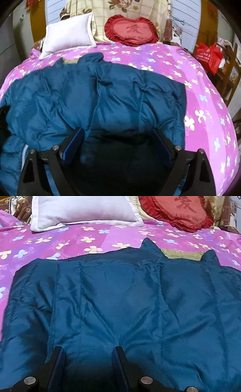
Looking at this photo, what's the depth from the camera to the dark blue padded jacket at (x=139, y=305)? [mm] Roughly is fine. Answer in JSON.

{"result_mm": 129}

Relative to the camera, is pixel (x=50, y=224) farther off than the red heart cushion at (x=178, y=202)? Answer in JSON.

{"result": false}

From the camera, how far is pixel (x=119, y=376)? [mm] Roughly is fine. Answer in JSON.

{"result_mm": 83}

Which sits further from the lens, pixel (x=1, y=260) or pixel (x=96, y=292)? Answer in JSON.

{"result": "pixel (x=1, y=260)"}

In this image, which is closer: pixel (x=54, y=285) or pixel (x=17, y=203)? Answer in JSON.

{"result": "pixel (x=54, y=285)"}

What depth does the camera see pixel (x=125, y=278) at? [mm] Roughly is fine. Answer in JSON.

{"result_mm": 146}

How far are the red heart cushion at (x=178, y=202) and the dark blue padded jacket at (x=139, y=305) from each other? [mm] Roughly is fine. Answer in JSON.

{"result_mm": 799}

